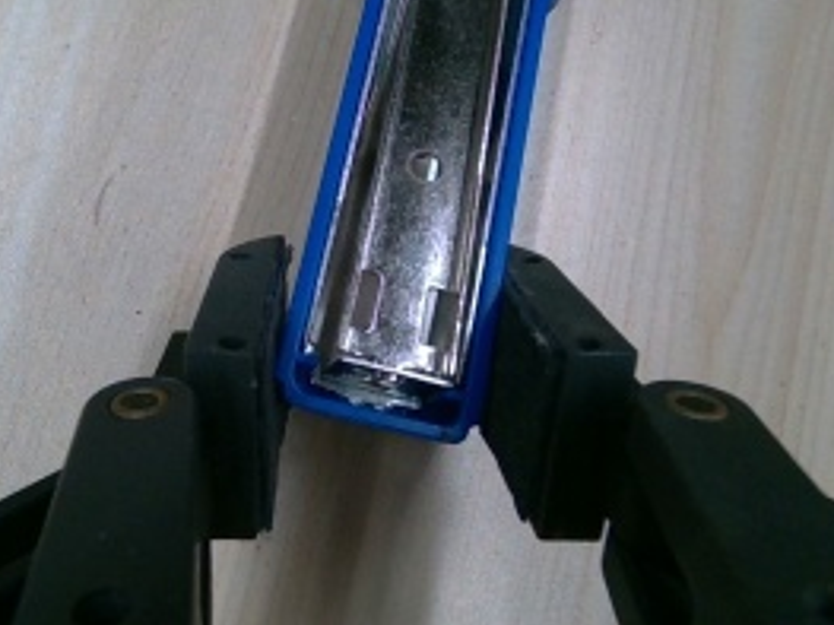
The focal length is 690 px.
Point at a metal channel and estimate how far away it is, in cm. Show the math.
Position in the image: (394, 299)
Endpoints: (358, 141), (497, 173)
Span in pixels = sqrt((497 - 358)^2 + (173 - 141)^2) = 143 px
Physical span: about 1.8 cm
Depth = focal length * physical span / span in pixels = 690 * 1.8 / 143 = 8.7 cm
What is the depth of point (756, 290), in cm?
12.8
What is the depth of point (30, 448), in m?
0.11
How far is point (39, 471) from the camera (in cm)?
10.9
